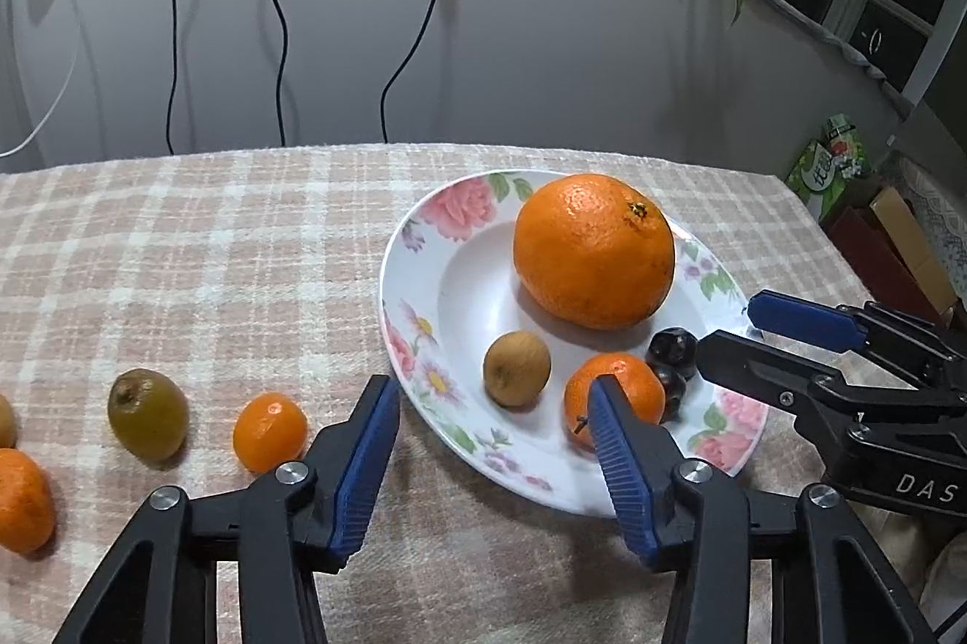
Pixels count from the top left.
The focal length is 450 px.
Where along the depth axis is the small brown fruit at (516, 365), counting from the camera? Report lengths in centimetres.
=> 15.5cm from the camera.
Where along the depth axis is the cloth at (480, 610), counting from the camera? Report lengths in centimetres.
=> 11.5cm from the camera.
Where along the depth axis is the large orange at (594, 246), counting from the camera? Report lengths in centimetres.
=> 17.0cm from the camera.
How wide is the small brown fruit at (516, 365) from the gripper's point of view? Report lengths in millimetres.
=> Something like 24mm.
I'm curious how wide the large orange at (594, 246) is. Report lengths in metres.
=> Around 0.069m, I'd say.
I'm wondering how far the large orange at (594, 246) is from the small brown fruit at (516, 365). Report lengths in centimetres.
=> They're about 5.4cm apart.
